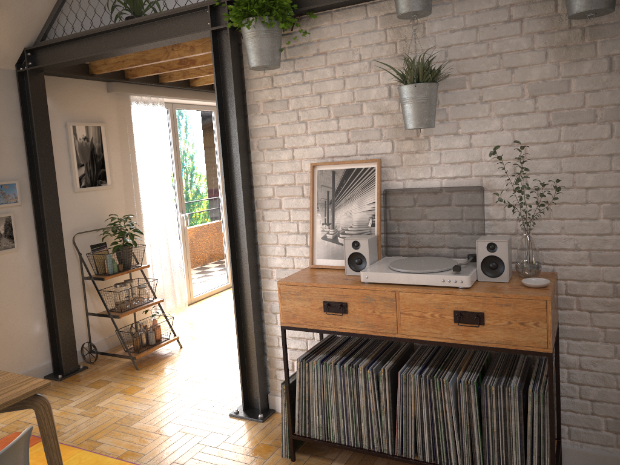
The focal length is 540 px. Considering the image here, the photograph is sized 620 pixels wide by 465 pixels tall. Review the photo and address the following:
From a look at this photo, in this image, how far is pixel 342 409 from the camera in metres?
2.63

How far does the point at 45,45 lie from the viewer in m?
3.83

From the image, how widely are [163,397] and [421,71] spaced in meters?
2.75

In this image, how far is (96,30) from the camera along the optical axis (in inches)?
140

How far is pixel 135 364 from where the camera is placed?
4.22 meters

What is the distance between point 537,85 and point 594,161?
42 cm

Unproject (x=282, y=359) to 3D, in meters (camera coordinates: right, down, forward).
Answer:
(-0.17, 0.92, 3.31)

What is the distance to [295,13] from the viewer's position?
2.90 m

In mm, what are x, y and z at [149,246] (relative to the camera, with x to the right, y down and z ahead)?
(-1526, 353, 5113)

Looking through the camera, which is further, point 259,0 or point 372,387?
point 259,0

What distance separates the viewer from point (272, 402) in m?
3.36

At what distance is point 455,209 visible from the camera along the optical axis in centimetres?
268

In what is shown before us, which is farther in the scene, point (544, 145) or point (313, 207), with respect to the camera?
point (313, 207)

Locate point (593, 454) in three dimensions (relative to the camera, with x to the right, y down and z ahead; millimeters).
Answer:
(1334, 1151, 2524)

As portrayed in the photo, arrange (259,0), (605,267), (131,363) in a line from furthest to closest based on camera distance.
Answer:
1. (131,363)
2. (259,0)
3. (605,267)

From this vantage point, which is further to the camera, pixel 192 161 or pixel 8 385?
pixel 192 161

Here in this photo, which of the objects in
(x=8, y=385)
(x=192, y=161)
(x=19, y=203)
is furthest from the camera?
(x=192, y=161)

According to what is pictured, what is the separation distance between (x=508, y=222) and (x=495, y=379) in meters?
0.74

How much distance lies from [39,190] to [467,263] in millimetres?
3285

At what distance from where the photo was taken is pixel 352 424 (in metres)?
2.63

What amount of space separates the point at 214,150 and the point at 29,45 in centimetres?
276

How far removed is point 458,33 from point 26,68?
3111mm

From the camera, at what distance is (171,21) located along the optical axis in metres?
3.33
